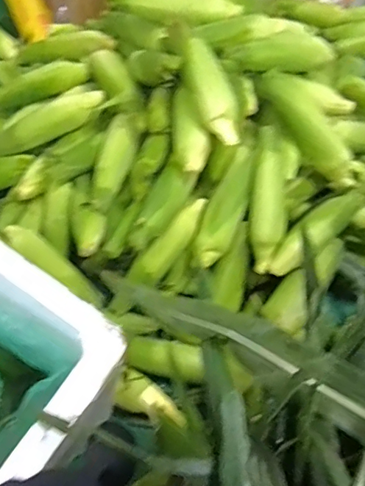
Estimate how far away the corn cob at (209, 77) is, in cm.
77.9
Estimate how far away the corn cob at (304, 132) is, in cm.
84.5
